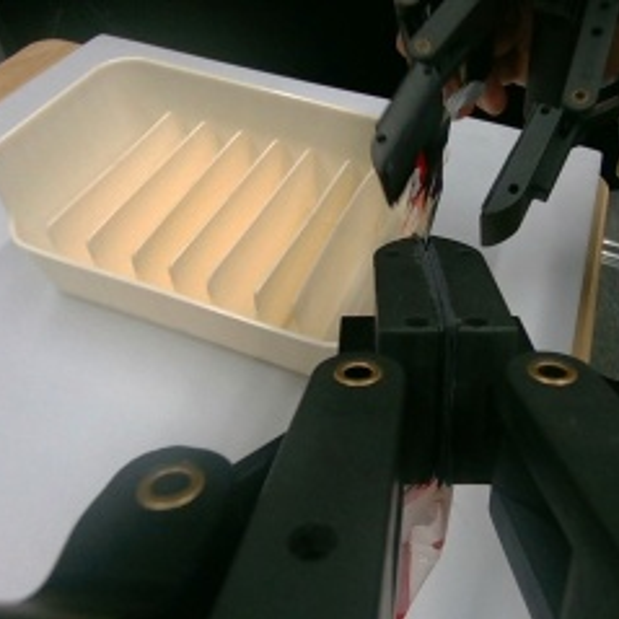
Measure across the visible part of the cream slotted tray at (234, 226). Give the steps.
True size ≈ 15.9 cm
Opposite edges: (150, 320), (233, 80)
Size in pixels = √((233 − 150)² + (320 − 80)²) = 254 px
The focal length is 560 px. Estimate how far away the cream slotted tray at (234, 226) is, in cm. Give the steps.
Distance = focal length × true size / size in pixels = 560 × 15.9 / 254 = 35.1 cm
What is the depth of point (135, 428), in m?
0.30
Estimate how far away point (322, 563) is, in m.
0.05
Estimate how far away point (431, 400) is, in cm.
8.8
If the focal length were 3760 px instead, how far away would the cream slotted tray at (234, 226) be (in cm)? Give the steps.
Distance = focal length × true size / size in pixels = 3760 × 15.9 / 254 = 235.4 cm
